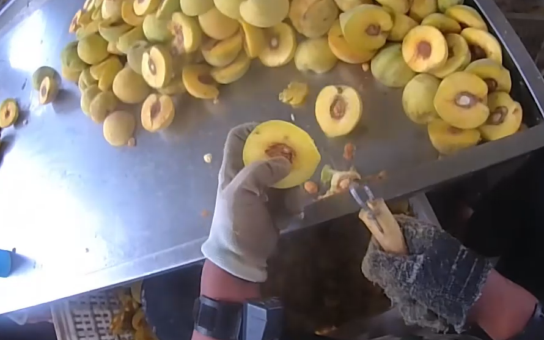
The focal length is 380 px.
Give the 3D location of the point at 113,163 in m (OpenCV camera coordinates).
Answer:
(-0.270, -0.015, 0.602)

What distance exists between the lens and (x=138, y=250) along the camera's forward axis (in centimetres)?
53.0

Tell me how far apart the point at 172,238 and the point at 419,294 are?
14.20 inches

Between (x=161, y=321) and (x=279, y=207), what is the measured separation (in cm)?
26.0

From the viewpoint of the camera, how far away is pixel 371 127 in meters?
0.479

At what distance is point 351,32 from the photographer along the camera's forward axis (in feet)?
1.417

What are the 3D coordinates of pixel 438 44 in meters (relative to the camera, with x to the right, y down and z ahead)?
(0.198, -0.153, 0.400)

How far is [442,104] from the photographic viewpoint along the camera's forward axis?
0.390m

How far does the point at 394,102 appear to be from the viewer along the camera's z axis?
0.484m

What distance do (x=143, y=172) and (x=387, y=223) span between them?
0.404 m

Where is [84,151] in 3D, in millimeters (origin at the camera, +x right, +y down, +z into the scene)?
(-348, -41, 638)

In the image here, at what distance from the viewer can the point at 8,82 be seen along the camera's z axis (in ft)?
2.817

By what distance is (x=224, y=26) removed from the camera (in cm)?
49.6

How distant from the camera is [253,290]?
34.6cm

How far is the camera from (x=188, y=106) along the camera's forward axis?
0.594 metres
